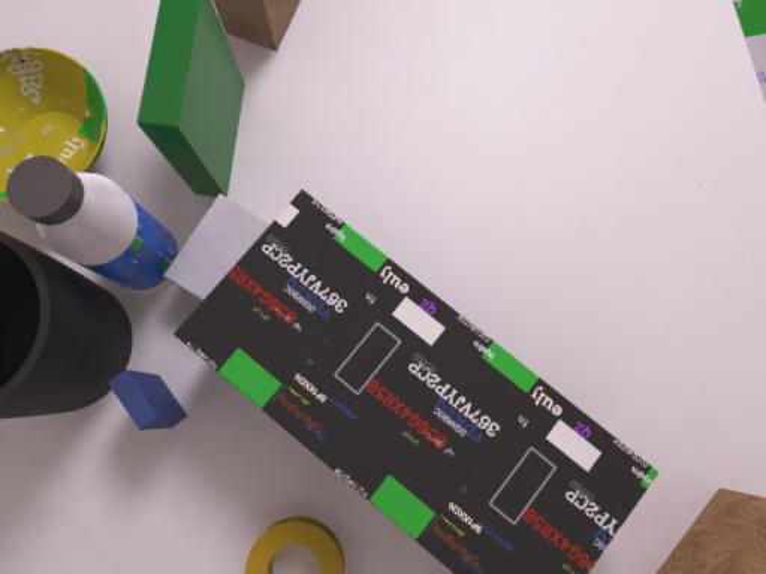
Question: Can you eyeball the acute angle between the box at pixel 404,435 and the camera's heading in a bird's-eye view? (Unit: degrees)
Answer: 54 degrees

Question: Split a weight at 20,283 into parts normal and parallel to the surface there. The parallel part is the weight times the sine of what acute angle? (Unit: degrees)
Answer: 87 degrees

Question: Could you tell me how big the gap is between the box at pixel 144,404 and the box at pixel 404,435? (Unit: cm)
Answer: 4 centimeters

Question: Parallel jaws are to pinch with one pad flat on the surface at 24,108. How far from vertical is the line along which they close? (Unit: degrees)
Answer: 45 degrees

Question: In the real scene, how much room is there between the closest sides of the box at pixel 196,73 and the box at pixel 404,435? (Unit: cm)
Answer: 6 centimeters

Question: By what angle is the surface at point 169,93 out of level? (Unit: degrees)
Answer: 0 degrees

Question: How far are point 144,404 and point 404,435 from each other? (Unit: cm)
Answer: 15 centimeters

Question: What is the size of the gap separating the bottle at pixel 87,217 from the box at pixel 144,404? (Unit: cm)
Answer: 6 centimeters

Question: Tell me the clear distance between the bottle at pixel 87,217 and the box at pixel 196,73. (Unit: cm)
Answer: 3 centimeters

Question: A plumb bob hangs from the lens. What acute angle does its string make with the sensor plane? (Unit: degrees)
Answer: 79 degrees

